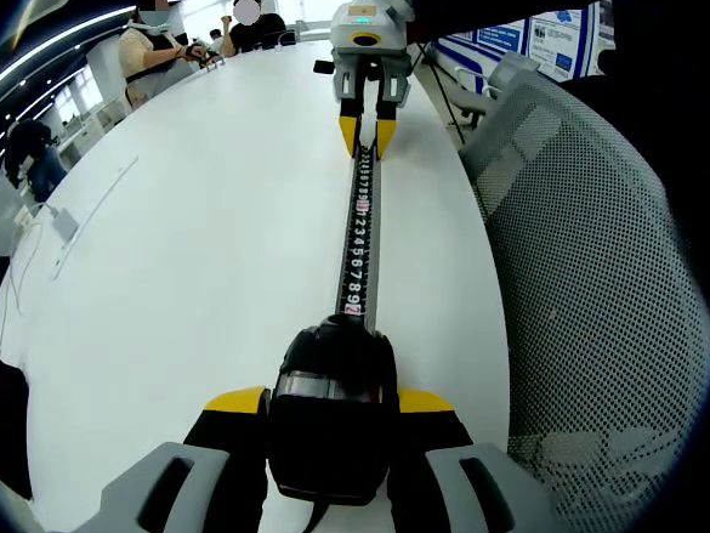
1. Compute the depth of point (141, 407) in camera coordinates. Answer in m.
0.127 m
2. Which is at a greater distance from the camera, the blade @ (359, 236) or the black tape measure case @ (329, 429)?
the blade
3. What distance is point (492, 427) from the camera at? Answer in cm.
13.5 cm
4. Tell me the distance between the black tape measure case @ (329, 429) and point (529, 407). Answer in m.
0.178 m
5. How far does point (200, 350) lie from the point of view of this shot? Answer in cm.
16.1 cm
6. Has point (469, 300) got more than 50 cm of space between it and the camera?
no
